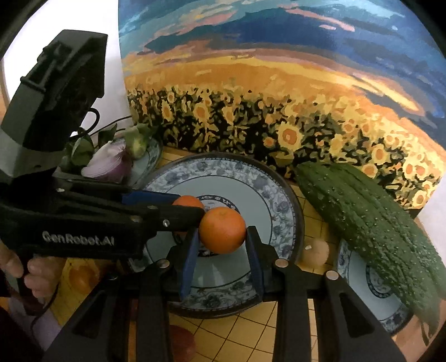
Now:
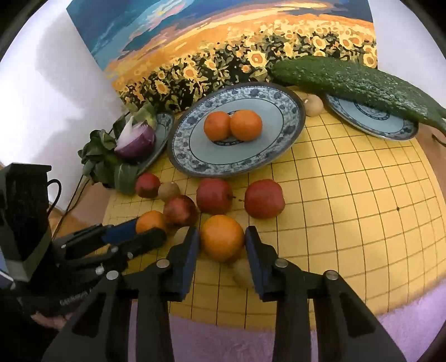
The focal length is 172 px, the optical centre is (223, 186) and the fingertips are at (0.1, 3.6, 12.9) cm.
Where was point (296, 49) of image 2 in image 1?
[345, 150]
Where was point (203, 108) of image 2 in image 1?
[193, 168]
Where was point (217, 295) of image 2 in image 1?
out of view
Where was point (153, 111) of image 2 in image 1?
[147, 134]
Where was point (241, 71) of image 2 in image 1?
[261, 143]
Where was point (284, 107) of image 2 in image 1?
[278, 233]
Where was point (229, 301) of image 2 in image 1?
out of view
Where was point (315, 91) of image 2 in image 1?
[331, 229]
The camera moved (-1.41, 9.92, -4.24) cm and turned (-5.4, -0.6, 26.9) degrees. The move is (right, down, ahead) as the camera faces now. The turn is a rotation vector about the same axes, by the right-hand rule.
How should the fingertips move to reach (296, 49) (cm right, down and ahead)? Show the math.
In image 1: (345, 150)
Lens distortion: too large to triangulate
Depth ≈ 17.5 cm
Right of the camera ≈ 10.7 cm
Down from the camera ≈ -20.2 cm
From the fingertips = (right, down, depth) - fingertips = (10.7, -20.2, 17.5) - (0.1, 3.6, 12.9) = (10.6, -23.8, 4.6) cm
Between the fingers? no
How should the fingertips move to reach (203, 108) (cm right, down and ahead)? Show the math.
In image 1: (193, 168)
Lens distortion: too large to triangulate
Depth ≈ 24.5 cm
Right of the camera ≈ -3.0 cm
Down from the camera ≈ -12.2 cm
From the fingertips = (right, down, depth) - fingertips = (-3.0, -12.2, 24.5) - (0.1, 3.6, 12.9) = (-3.1, -15.8, 11.6) cm
Between the fingers? no
